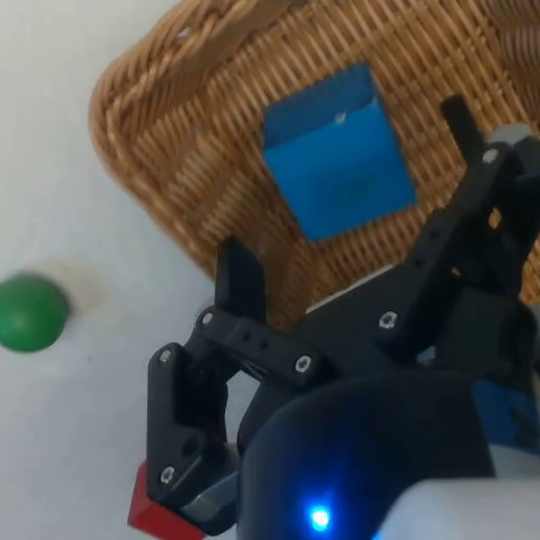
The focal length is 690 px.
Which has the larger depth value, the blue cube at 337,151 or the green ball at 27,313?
The green ball
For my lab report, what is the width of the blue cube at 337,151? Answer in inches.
2.0 in
